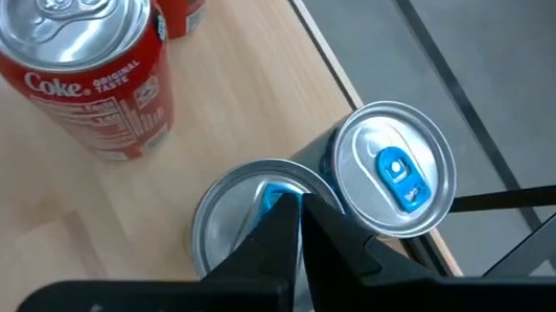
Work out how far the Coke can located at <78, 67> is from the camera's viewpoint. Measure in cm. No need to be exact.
Its depth is about 12 cm.
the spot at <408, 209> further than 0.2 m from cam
No
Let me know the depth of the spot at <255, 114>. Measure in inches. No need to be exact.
Depth: 10 in.
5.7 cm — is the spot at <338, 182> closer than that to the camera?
No
